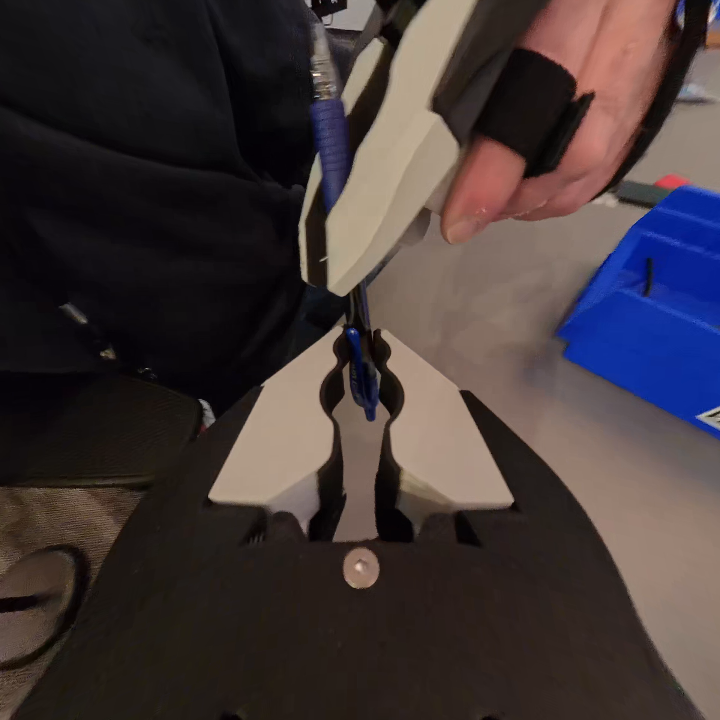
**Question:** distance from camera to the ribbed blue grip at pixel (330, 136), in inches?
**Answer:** About 3.7 in

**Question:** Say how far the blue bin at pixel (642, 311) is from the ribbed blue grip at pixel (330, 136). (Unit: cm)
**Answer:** About 26.6 cm

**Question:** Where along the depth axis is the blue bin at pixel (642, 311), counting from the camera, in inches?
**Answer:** About 9.1 in

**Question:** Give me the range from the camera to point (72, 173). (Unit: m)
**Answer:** About 0.174 m

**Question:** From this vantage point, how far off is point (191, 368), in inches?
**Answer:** About 11.3 in

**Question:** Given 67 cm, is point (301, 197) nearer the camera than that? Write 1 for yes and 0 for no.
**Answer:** 1

